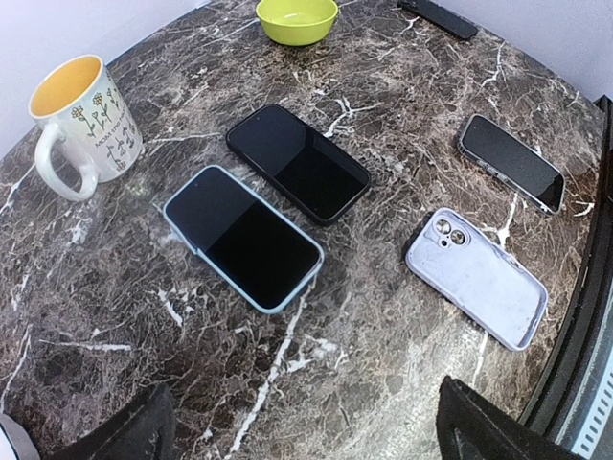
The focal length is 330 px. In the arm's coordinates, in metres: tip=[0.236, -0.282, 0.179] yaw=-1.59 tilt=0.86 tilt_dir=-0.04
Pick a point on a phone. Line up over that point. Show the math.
Phone: at (303, 163)
Where the gripper would land: (300, 388)
Error right in the image: about 0.005 m
Error up in the image: about 0.207 m
Image right, in the arm's axes = (cos(yaw), sin(yaw)) = (cos(-1.59), sin(-1.59)) = (-0.019, -1.000)
Image up, in the arm's axes = (-sin(yaw), cos(yaw)) = (1.000, -0.019)
Move = error right * image right + error up * image up = 0.005 * (-0.019, -1.000) + 0.207 * (1.000, -0.019) = (0.207, -0.009) m
Goal = tip + move = (0.236, -0.282) + (0.207, -0.009) = (0.443, -0.291) m
Distance to move = sqrt(0.207^2 + (-0.009)^2) = 0.207 m
Lined up before moving (within 0.02 m)? 0.207 >= 0.02, so no
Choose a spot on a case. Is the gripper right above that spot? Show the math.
Case: at (482, 278)
Where the gripper would land: (300, 388)
Error right in the image: about 0.173 m
Error up in the image: about 0.086 m
Image right, in the arm's axes = (cos(yaw), sin(yaw)) = (cos(-1.59), sin(-1.59)) = (-0.019, -1.000)
Image up, in the arm's axes = (-sin(yaw), cos(yaw)) = (1.000, -0.019)
Move = error right * image right + error up * image up = 0.173 * (-0.019, -1.000) + 0.086 * (1.000, -0.019) = (0.083, -0.175) m
Goal = tip + move = (0.236, -0.282) + (0.083, -0.175) = (0.319, -0.457) m
Distance to move = sqrt(0.083^2 + (-0.175)^2) = 0.194 m
Lined up (within 0.02 m)? 0.194 >= 0.02, so no
